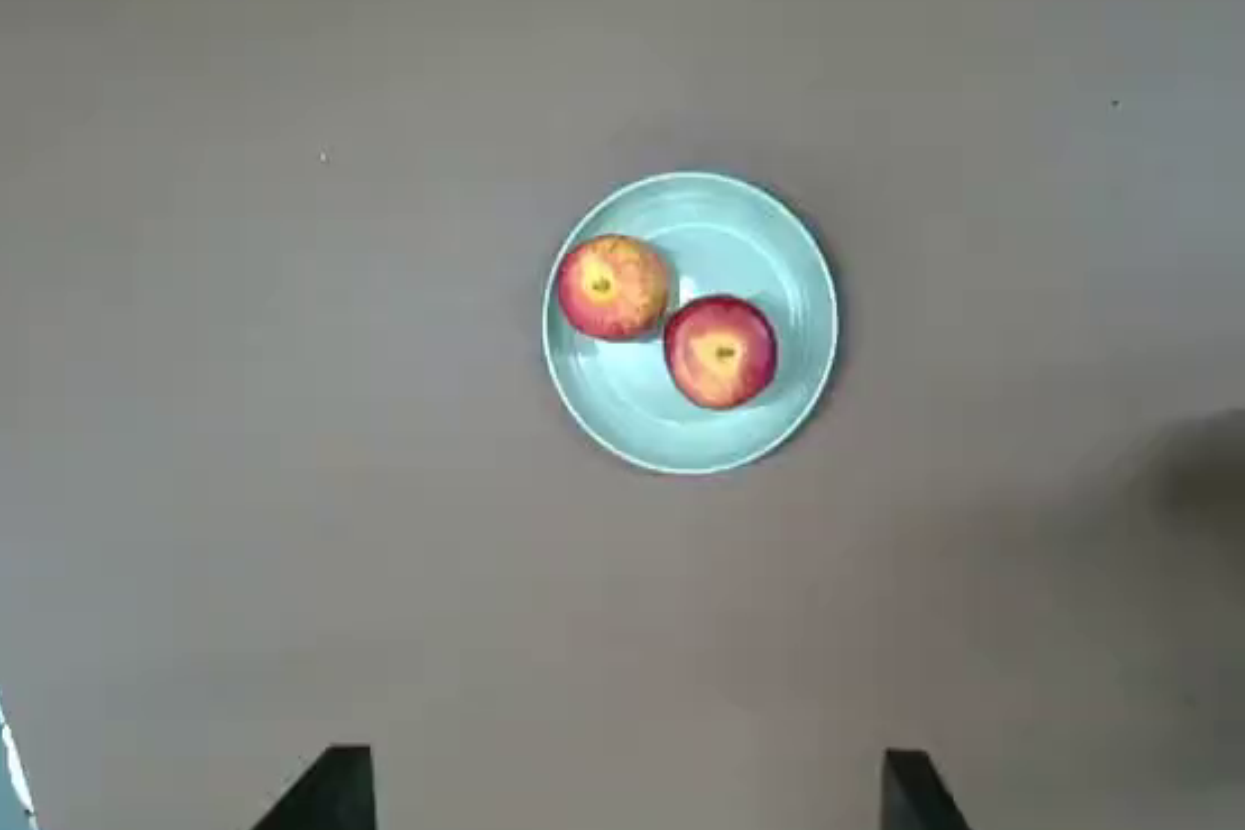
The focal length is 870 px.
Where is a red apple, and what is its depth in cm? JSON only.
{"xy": [716, 335], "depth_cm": 54.1}
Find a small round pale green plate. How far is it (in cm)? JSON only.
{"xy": [727, 238], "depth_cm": 58.3}
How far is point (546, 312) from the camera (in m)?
0.600
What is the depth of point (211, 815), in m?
0.731
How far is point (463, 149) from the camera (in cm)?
60.7
